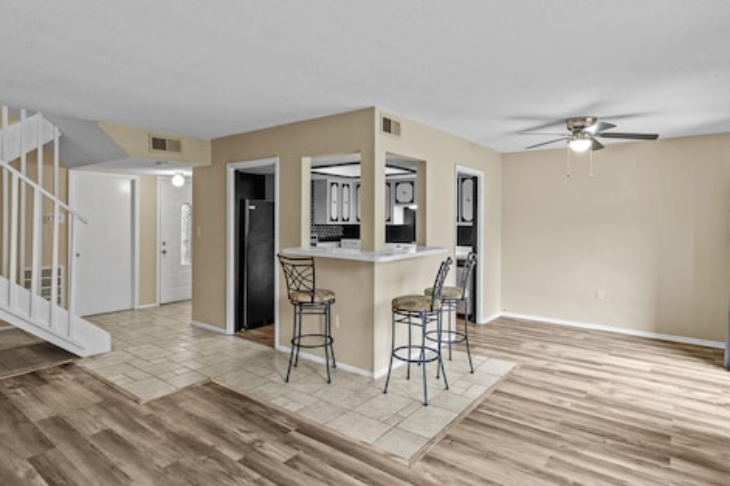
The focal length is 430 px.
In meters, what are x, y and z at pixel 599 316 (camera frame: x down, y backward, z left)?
(0.96, -5.70, -3.09)

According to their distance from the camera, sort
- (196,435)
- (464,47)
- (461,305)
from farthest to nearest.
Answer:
(461,305) > (196,435) > (464,47)

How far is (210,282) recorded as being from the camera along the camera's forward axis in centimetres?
554

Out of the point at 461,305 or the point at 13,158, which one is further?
the point at 461,305

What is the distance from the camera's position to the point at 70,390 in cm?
364

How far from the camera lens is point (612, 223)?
217 inches

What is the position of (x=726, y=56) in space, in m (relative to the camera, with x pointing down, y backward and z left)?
(-1.16, -2.58, -2.24)

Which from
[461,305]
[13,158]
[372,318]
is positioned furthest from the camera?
[461,305]

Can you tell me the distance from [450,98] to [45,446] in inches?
149

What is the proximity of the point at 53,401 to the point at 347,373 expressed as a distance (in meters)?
2.37

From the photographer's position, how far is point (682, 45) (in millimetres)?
2420

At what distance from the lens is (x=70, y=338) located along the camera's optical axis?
14.4 ft

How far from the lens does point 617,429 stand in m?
3.06

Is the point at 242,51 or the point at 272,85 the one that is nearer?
the point at 242,51

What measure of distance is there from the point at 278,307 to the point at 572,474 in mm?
3126

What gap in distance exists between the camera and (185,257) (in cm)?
733

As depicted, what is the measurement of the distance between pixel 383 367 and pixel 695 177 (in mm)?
4301

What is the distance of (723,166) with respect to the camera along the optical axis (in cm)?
484

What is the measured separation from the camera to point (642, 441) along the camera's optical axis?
2.90 meters

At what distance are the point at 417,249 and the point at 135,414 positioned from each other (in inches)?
110

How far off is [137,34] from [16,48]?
0.87 metres

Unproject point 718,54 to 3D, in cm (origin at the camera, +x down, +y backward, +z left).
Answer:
(-116, -255, -217)

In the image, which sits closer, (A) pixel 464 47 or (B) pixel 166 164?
(A) pixel 464 47
